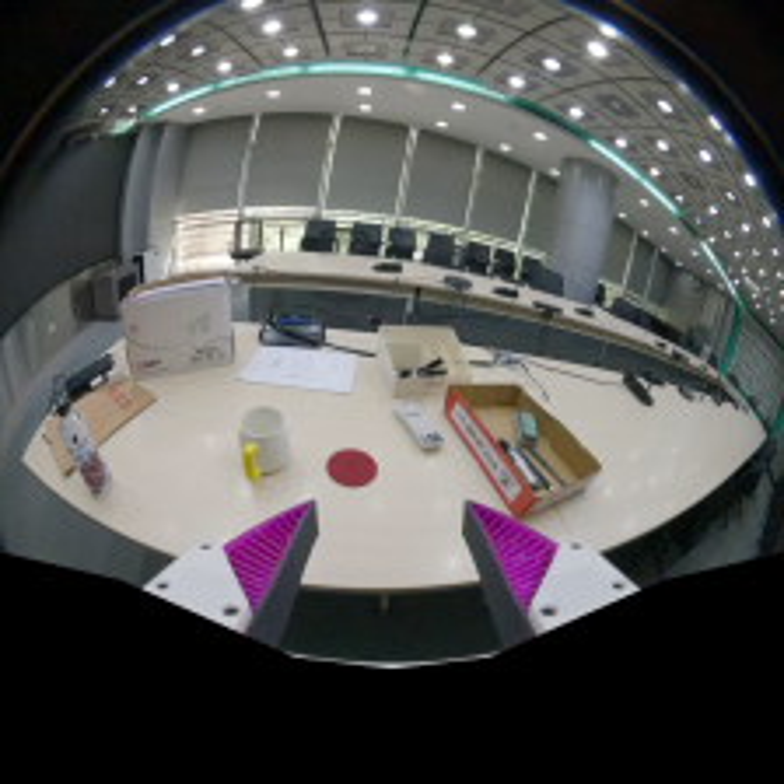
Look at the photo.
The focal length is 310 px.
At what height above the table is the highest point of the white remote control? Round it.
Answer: 3 centimeters.
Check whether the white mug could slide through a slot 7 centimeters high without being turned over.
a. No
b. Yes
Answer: a
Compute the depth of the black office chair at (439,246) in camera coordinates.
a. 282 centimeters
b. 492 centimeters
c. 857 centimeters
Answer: b
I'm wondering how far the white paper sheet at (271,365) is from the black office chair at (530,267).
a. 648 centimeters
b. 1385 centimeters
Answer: a
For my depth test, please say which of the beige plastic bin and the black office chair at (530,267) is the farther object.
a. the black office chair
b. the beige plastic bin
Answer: a
